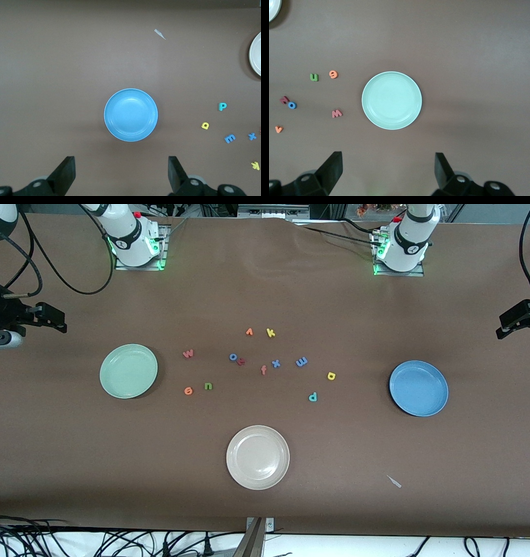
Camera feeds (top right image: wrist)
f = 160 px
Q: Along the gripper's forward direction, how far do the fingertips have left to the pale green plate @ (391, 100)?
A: It's 38.1 centimetres.
